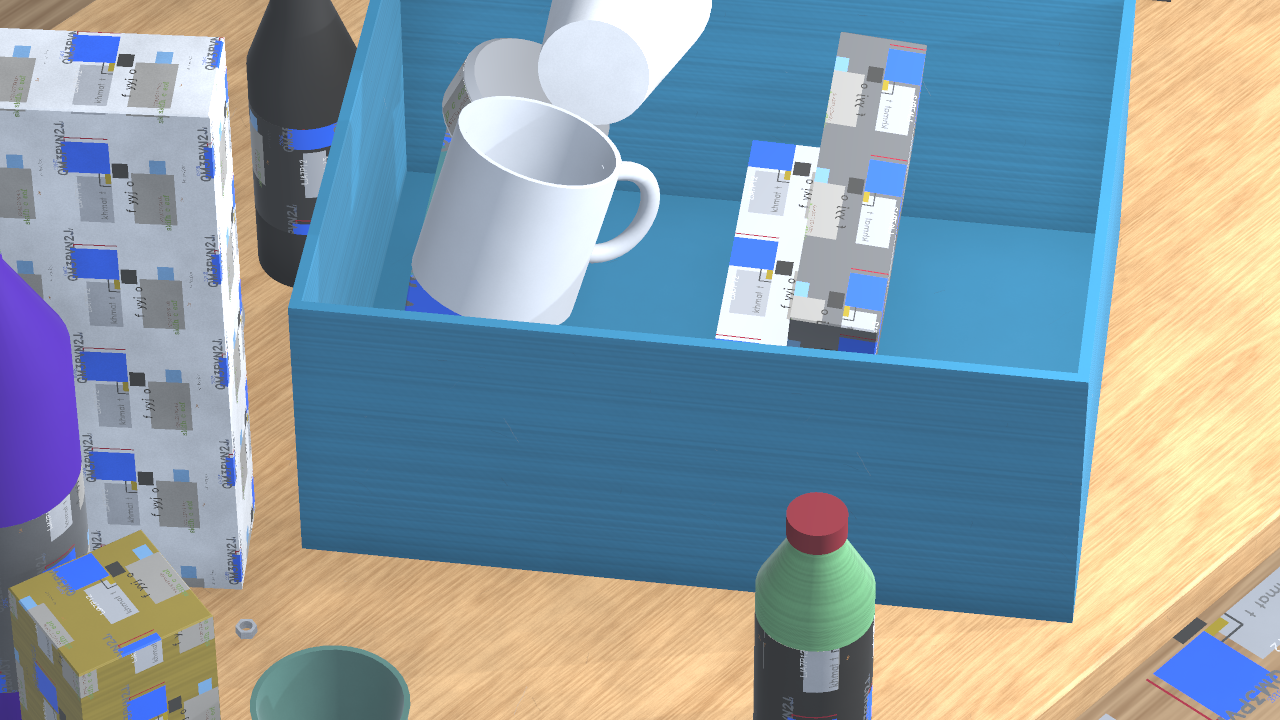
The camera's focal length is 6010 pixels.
In this image, the depth of the bottle at (814, 620) is roughly 2.91 m.
The distance between the camera and pixel (290, 678) comes out to 2.96 m.
In camera coordinates, the nut at (243, 625) has a depth of 3.07 m.
